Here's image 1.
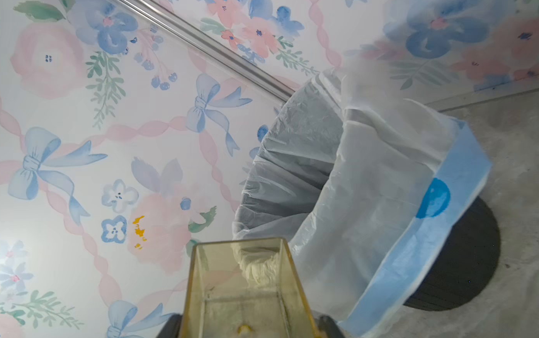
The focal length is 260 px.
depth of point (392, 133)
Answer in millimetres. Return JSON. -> {"value_mm": 207}
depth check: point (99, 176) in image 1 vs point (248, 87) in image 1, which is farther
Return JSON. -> {"value": "point (248, 87) in image 1"}
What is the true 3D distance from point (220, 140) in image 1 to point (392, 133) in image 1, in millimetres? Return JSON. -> {"value_mm": 525}
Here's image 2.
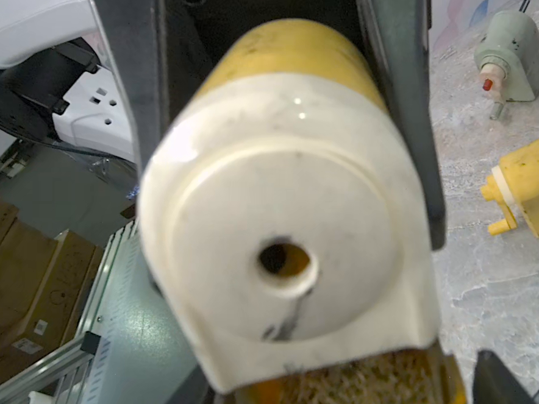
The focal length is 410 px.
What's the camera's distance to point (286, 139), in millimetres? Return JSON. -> {"value_mm": 56}
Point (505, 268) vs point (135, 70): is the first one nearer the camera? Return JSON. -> {"value": false}
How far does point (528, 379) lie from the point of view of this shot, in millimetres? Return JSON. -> {"value_mm": 313}
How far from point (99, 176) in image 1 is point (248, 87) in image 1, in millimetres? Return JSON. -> {"value_mm": 417}
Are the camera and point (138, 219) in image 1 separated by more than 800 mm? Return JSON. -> {"value": false}
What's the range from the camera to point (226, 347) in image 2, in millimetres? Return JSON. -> {"value_mm": 78}
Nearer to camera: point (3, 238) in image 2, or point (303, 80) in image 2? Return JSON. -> {"value": "point (303, 80) in image 2"}
